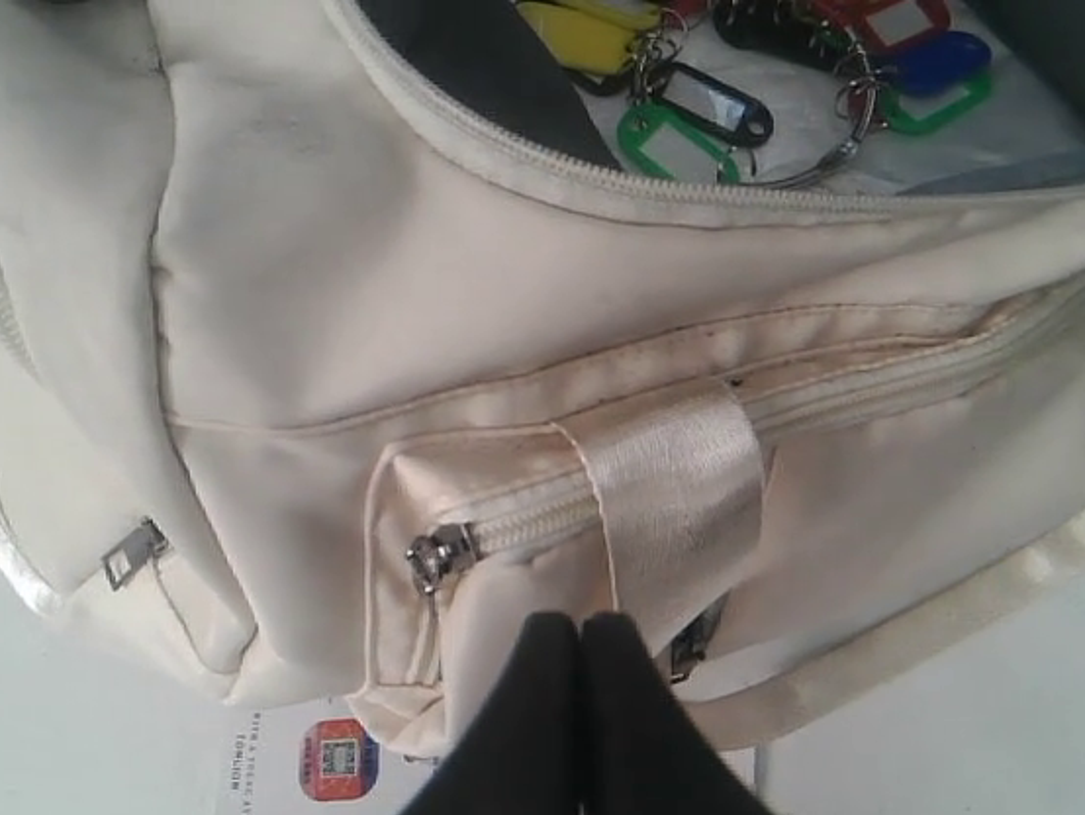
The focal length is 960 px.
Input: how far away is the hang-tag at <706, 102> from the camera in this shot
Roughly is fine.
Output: About 42 centimeters
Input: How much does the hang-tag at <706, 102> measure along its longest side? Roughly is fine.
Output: About 6 centimeters
